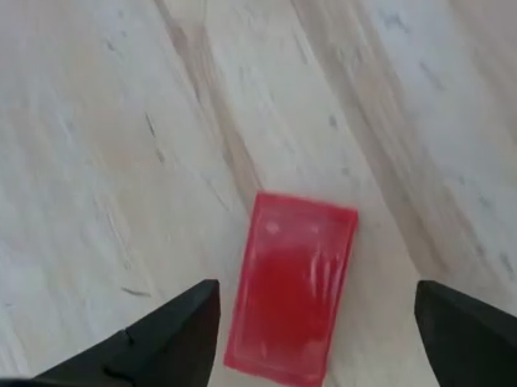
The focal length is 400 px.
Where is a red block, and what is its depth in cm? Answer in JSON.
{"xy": [299, 227], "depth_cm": 13.0}
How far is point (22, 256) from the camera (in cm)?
17.3
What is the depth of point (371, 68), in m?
0.143
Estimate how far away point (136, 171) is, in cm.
16.1
